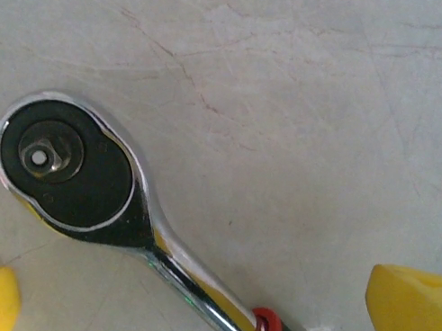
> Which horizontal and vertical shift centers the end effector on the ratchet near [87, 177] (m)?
left by 0.023 m; up by 0.033 m
